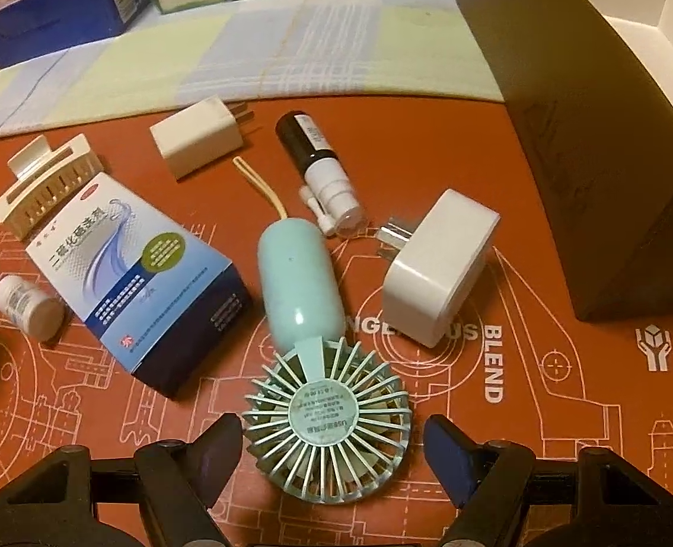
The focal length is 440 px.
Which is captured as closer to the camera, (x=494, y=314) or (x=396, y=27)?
(x=494, y=314)

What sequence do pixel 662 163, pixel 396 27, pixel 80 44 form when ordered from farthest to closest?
pixel 80 44 > pixel 396 27 > pixel 662 163

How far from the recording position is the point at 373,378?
15.1cm

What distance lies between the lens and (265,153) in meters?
0.27

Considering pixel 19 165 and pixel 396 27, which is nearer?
pixel 19 165

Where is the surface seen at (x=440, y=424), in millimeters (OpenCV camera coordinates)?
(30, 42, 119)

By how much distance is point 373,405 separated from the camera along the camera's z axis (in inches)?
5.80

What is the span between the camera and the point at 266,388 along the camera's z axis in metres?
0.15

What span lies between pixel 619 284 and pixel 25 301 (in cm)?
29.3

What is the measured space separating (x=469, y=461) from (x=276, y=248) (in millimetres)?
127

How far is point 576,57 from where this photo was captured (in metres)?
0.16

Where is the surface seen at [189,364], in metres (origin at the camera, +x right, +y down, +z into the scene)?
(-0.068, 0.041, 0.193)

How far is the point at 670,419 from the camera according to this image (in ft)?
0.53

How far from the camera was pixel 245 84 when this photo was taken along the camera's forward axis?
308mm

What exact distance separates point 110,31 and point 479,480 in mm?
530

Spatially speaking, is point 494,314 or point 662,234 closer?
point 662,234

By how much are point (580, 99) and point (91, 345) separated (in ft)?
0.89

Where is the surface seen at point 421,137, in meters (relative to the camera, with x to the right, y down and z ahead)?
(0.053, -0.086, 0.268)

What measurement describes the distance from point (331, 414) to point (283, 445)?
1.9 centimetres

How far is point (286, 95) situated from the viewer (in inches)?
11.83

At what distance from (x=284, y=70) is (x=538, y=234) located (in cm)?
21.8

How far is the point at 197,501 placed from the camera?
0.07m

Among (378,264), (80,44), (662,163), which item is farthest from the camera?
(80,44)
